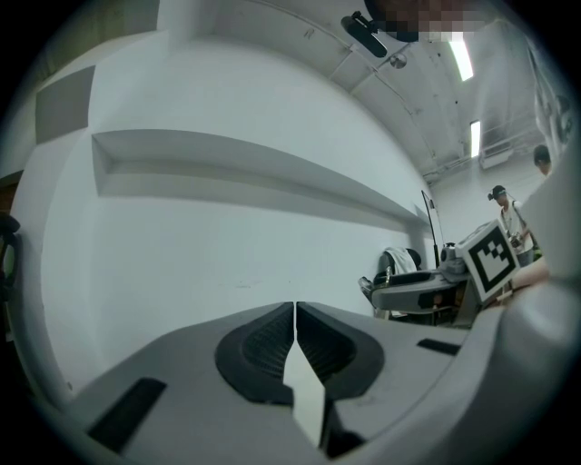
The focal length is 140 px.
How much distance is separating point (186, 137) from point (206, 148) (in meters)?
0.08

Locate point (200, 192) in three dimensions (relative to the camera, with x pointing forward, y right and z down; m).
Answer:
(0.432, -0.331, -0.144)

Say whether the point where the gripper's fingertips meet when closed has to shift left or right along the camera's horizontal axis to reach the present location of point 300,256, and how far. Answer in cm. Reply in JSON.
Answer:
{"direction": "right", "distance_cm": 3.2}

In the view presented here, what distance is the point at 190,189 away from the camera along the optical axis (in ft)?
1.36

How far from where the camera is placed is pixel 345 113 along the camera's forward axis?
0.86 m

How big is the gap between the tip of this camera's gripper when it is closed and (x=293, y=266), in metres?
0.45

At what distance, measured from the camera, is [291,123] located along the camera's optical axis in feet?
1.65

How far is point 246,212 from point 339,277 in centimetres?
54.4

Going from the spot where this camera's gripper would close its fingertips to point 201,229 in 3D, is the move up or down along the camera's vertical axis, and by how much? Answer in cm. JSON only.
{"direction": "up", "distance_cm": 6.2}

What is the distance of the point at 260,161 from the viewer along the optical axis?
48.1cm

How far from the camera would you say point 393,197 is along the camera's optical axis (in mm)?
874

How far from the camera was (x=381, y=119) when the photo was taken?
1.60 metres

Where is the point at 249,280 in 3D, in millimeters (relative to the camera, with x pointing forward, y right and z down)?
(455, -149, 170)

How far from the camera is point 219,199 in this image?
461mm

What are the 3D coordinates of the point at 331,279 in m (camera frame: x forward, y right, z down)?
(0.633, 0.195, 0.231)

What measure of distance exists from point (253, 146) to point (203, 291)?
0.50 meters

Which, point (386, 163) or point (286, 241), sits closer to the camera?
point (286, 241)

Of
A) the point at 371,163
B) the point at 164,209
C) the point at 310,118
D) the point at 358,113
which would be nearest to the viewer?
the point at 164,209

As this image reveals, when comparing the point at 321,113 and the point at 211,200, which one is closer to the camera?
the point at 211,200

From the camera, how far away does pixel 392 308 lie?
13.5cm

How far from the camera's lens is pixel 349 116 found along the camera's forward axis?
882 mm

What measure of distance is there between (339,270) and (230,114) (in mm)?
817

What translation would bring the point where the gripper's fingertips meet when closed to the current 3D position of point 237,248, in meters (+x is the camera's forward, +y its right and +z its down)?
(0.349, -0.198, 0.005)

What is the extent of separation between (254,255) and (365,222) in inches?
30.57

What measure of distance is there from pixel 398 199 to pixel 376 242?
1.355 feet

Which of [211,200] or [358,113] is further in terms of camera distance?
[358,113]

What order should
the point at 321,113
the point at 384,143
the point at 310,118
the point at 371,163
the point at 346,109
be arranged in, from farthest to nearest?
the point at 384,143
the point at 346,109
the point at 371,163
the point at 321,113
the point at 310,118
